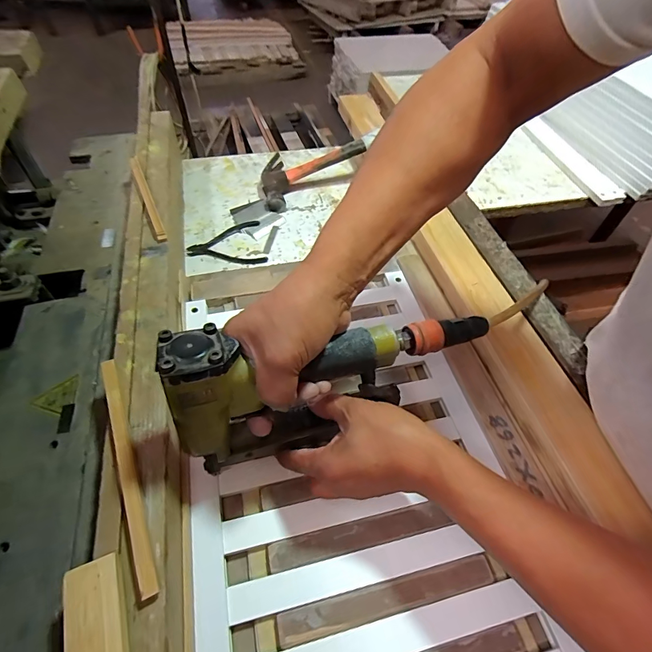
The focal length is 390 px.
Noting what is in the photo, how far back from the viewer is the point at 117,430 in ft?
0.996

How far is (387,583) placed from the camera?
303 millimetres

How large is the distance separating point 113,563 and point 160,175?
0.474 meters

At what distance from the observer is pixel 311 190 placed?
67.6 cm

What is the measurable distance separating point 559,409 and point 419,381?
0.133 m

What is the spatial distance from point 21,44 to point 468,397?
72.1 cm

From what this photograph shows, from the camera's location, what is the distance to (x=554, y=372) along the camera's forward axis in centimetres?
39.1

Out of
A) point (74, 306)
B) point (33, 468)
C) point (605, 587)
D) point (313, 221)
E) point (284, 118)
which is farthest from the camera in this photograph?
point (284, 118)

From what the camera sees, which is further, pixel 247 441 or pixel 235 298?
pixel 235 298

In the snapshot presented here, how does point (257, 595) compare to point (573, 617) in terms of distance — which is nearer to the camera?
point (573, 617)

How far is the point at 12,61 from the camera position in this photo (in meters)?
0.507

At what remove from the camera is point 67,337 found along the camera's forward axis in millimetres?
407

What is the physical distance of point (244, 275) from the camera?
1.647 feet

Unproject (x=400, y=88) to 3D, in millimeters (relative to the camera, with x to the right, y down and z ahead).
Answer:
(191, -609, 990)

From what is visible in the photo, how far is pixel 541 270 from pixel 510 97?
50.13 inches

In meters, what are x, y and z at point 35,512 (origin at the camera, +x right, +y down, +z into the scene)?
(-0.230, 0.148, 0.309)

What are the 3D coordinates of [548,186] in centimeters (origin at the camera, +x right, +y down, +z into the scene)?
(41.3, -25.8, 71.6)

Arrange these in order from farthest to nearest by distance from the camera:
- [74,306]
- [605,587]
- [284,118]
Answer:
[284,118] → [74,306] → [605,587]

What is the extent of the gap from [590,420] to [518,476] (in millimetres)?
87

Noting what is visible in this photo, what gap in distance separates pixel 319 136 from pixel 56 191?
184.1cm

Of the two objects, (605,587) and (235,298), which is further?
(235,298)

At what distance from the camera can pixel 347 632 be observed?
0.932 feet

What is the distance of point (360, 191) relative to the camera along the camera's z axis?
282mm
